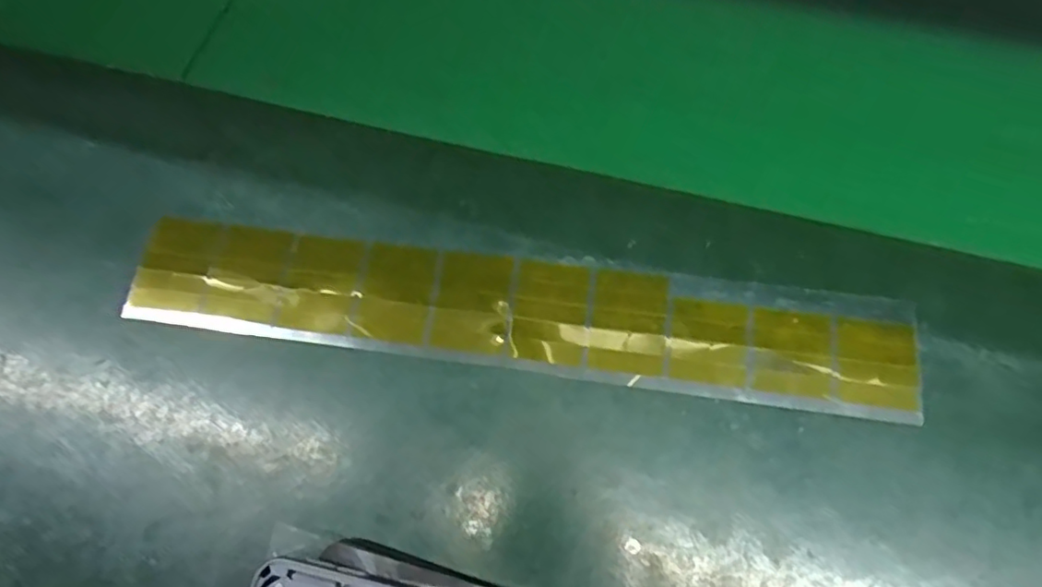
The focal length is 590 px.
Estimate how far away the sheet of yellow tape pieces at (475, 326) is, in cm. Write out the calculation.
Edges: (139, 263), (917, 365)
Real size ≈ 32.2 cm
Size in the image = √((917 - 139)² + (365 - 263)²) = 785 px
Distance = focal length × real size / size in the image = 590 × 32.2 / 785 = 24.2 cm
